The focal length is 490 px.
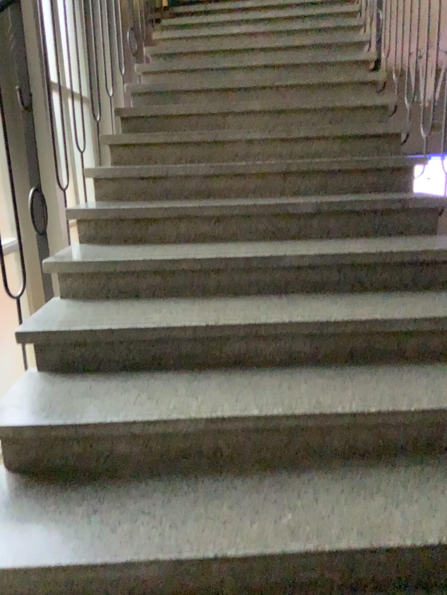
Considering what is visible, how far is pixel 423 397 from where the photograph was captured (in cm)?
140

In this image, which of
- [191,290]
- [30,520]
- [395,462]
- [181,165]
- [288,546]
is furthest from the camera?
[181,165]

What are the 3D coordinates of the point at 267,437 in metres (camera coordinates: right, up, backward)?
(0.13, -0.40, -1.36)

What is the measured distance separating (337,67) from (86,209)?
2.09 m

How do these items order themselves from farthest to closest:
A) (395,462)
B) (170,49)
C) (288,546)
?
(170,49) > (395,462) > (288,546)

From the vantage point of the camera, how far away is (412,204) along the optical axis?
2.09 m

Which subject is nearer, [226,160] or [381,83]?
[226,160]

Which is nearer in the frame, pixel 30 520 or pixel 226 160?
pixel 30 520

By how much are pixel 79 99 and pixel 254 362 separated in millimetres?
1638

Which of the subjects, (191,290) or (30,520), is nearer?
(30,520)

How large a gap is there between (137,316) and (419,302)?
100 cm

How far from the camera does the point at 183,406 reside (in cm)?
138

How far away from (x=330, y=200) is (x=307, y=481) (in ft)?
4.07

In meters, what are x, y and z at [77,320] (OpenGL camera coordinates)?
(-0.49, -0.10, -1.66)

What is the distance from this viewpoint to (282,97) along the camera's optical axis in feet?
9.96

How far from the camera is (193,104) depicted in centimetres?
305

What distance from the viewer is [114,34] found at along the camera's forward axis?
119 inches

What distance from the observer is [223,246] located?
6.48 ft

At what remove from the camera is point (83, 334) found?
1.56m

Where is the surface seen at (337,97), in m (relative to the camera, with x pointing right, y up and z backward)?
(0.70, 1.18, -2.99)

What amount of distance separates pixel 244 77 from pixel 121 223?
172 cm

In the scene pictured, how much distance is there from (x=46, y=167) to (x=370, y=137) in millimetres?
1665

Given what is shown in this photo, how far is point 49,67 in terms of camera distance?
2.44 m
